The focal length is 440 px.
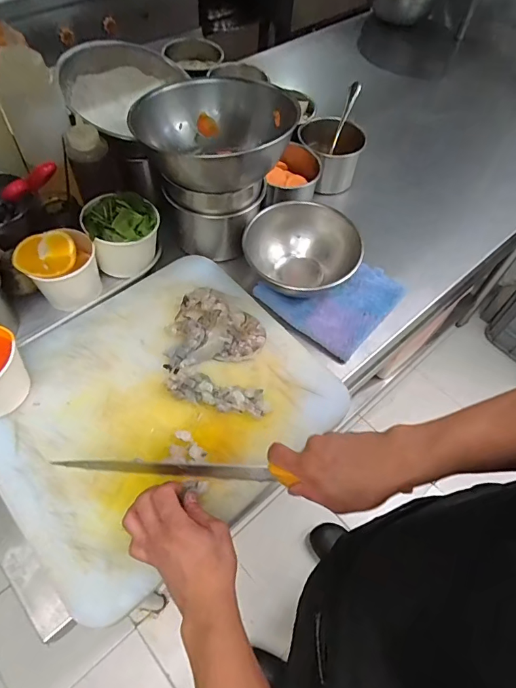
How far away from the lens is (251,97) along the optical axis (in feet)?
2.051

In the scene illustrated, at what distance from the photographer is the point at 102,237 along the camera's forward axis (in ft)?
1.983

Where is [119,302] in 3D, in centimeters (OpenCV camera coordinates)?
(-19.5, -5.9, 62.2)

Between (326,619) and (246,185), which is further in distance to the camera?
(246,185)

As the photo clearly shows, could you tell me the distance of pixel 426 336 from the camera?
4.511 ft

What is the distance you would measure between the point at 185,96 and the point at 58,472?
0.510 meters

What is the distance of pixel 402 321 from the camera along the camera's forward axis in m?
1.497

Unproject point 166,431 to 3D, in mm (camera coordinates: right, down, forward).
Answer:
(-108, 104, 526)

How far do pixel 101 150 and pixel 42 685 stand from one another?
1209 mm

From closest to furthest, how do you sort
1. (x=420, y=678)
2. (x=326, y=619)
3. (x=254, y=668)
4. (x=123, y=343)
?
(x=420, y=678), (x=254, y=668), (x=326, y=619), (x=123, y=343)

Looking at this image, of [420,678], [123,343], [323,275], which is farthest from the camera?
[323,275]

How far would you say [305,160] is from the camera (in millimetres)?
755

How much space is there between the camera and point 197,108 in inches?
24.52

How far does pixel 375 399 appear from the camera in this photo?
1392 mm

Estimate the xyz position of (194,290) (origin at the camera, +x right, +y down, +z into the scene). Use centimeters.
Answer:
(-8.9, -7.6, 62.2)

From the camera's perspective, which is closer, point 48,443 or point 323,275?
point 48,443

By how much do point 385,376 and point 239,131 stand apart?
35.83 inches

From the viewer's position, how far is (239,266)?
70.1cm

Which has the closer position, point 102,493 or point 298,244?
point 102,493

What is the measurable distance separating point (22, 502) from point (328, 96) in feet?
3.837

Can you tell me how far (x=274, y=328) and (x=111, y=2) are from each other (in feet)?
5.273

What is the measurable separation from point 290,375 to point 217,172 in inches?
10.71

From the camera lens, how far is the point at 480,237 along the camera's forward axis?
4.271ft
